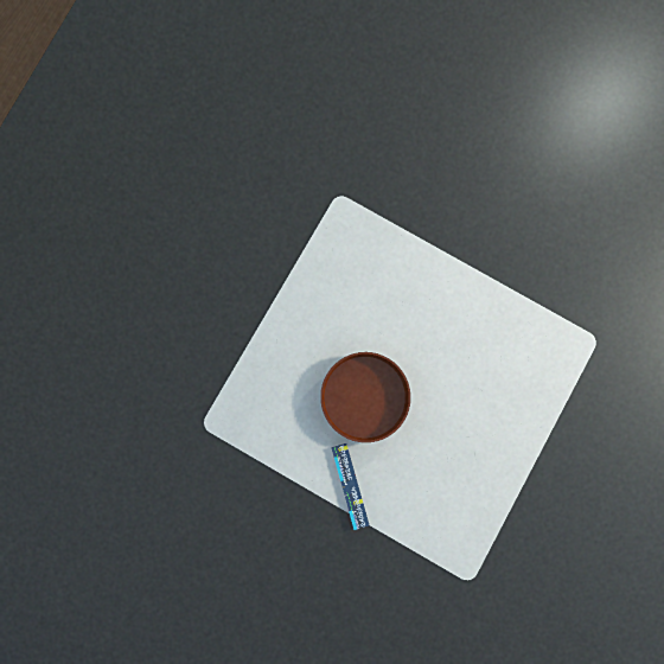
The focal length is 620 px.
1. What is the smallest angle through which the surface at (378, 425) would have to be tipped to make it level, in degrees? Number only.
0
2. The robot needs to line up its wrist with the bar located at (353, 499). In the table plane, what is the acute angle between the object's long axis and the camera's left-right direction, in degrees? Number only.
74
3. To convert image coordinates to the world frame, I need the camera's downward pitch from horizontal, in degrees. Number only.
84
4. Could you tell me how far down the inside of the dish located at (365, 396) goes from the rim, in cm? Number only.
2
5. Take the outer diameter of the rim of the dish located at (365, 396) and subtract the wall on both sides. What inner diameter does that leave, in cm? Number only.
11
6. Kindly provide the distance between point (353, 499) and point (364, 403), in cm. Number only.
12
